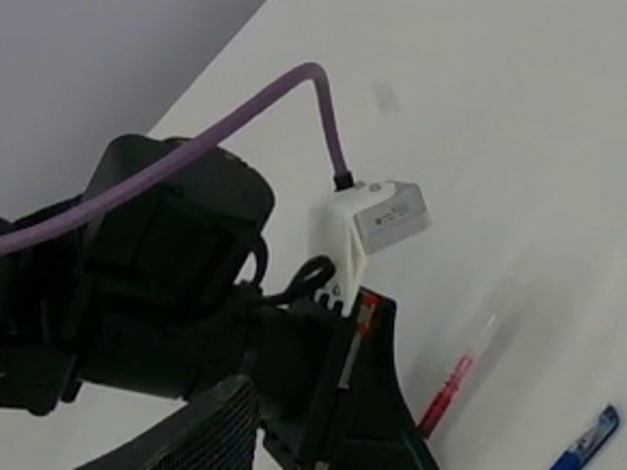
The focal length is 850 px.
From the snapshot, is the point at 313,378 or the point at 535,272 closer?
the point at 313,378

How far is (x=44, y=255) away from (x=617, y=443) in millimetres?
304

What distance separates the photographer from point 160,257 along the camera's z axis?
0.36 metres

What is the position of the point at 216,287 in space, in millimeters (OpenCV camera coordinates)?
(-40, 23, 377)

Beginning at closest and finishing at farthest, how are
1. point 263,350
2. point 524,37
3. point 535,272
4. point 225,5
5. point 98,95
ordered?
point 263,350, point 535,272, point 524,37, point 98,95, point 225,5

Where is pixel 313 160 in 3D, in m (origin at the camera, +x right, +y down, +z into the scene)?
(0.002, -0.061, 0.717)

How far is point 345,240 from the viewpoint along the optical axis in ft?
1.37

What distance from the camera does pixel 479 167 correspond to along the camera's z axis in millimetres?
625

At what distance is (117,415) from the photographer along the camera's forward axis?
0.64m

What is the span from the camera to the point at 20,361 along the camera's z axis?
1.162ft

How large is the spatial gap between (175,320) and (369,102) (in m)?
0.39

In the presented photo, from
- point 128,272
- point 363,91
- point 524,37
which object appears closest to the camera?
point 128,272

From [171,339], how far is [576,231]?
0.29m

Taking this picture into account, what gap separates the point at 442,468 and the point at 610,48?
1.180ft

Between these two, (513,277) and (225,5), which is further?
(225,5)

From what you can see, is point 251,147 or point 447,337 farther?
point 251,147

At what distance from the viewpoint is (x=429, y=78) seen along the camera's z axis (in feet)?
2.35

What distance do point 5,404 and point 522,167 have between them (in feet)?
1.26

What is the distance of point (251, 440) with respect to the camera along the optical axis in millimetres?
151

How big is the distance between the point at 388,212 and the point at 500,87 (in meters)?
0.29

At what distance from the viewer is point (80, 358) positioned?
0.37 m

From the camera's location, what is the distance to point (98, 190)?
359 millimetres

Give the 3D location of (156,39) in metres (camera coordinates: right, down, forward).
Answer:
(-0.156, -0.199, 0.915)
